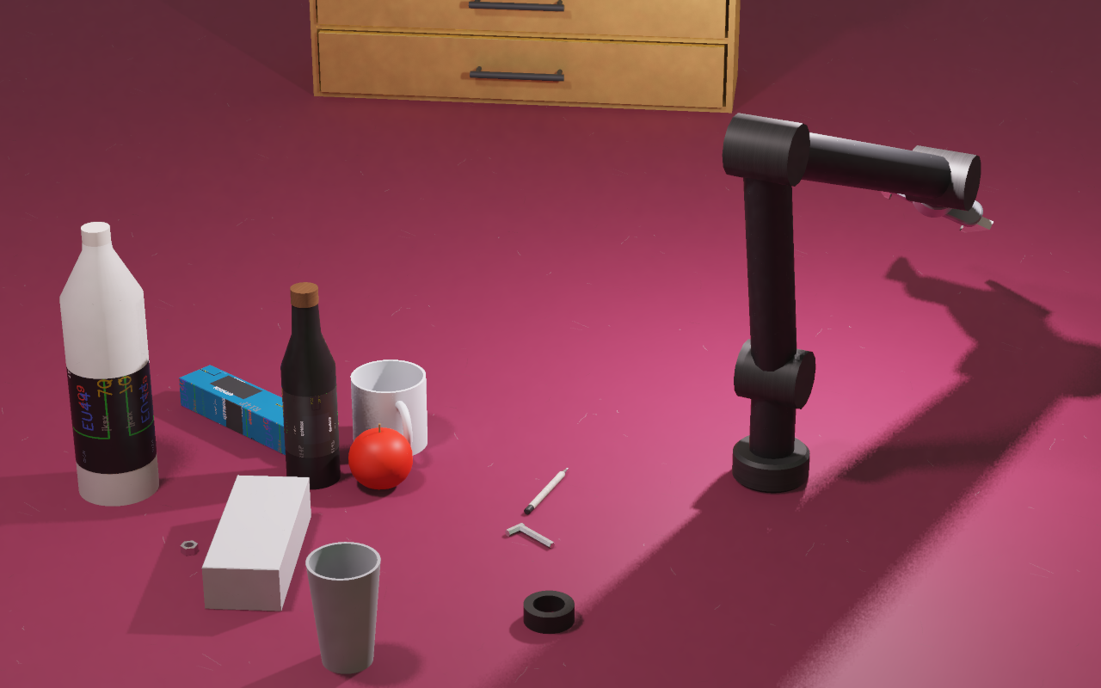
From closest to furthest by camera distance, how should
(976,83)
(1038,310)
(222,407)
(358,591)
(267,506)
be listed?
(358,591) < (267,506) < (222,407) < (1038,310) < (976,83)

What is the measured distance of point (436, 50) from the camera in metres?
3.669

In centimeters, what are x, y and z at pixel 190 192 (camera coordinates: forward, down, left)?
(336.2, -22.1, 52.3)

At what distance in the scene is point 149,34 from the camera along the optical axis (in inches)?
158.76

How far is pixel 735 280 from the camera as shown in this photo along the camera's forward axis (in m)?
3.073

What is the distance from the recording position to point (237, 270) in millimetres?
3105

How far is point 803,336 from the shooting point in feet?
9.564

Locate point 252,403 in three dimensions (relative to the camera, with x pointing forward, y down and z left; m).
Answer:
(2.665, 0.069, 0.343)

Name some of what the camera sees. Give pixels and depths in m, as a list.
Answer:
- bottle [108,376]: 2.458 m
- nut [189,548]: 2.427 m

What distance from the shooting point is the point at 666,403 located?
274.7cm

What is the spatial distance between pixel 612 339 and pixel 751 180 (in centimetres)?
57.9

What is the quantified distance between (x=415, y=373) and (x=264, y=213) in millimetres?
717

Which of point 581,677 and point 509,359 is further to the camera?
point 509,359

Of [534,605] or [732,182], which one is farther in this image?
[732,182]

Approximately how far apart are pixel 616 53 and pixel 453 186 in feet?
1.372

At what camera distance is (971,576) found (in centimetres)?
239.0

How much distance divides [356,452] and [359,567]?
31.0 cm

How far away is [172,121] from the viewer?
363.3 cm
